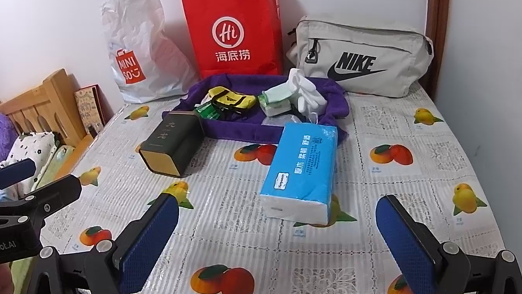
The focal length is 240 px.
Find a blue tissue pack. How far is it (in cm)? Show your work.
Location: (302, 171)
Endpoints: (269, 170), (334, 176)
Size in pixels = √((334 − 269)² + (176 − 170)²) = 65 px
Physical size ≈ 8.9 cm
Distance = focal length × physical size ÷ size in pixels = 240 × 8.9 ÷ 65 = 32.9 cm
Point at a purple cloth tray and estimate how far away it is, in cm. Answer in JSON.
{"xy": [242, 132], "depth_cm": 45.3}
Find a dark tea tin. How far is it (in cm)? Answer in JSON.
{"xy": [172, 143], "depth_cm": 38.0}
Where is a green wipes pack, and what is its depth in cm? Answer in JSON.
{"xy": [277, 99], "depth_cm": 47.7}
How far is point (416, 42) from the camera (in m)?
0.494
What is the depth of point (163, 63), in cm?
55.9
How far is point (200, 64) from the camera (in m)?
0.629
